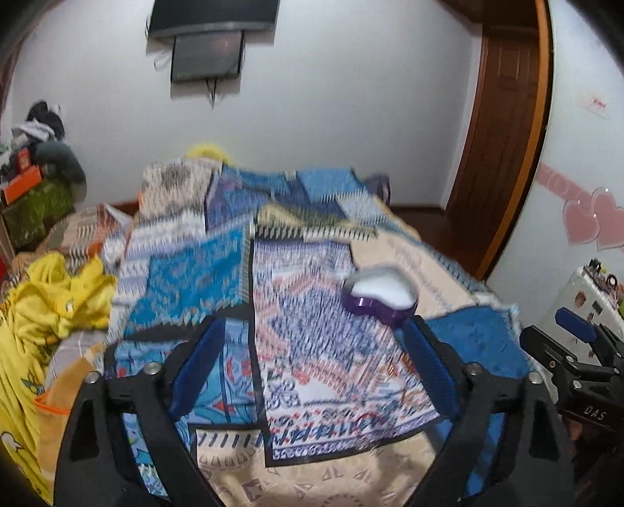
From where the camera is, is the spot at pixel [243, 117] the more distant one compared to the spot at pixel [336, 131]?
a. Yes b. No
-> b. No
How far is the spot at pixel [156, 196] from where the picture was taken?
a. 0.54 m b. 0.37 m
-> a. 0.54 m
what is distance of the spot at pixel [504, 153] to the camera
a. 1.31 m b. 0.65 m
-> a. 1.31 m
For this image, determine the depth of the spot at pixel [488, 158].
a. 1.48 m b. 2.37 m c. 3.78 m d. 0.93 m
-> a. 1.48 m
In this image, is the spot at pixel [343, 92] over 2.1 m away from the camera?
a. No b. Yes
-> a. No
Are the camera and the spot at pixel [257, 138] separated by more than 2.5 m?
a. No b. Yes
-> a. No
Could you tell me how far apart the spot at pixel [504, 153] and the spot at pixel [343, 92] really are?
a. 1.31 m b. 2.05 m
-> a. 1.31 m
